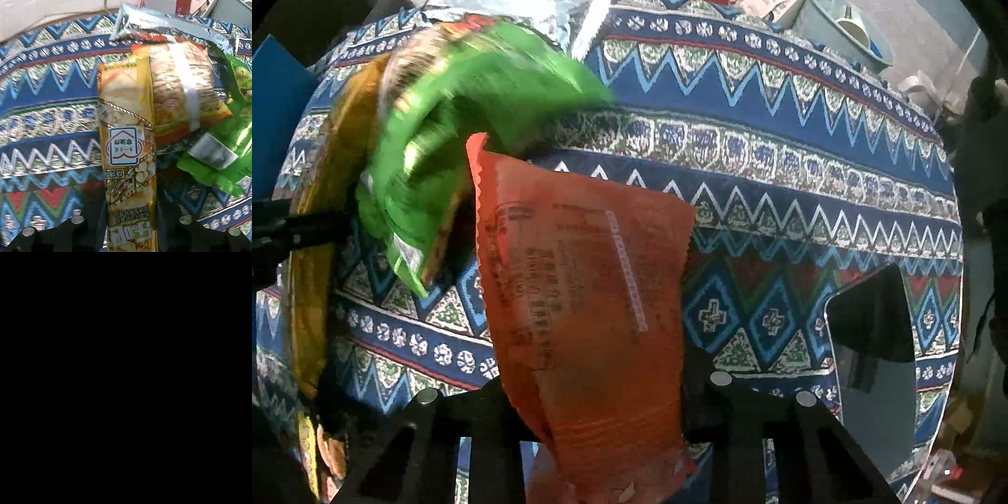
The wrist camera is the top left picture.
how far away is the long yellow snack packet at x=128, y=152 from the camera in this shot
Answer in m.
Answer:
~0.090 m
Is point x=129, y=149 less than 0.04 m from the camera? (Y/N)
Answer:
N
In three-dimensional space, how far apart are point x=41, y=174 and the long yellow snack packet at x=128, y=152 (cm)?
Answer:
~7.3 cm
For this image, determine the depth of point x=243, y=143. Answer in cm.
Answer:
~9.3 cm
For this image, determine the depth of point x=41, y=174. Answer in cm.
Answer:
~11.2 cm
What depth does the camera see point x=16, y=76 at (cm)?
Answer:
~13.0 cm
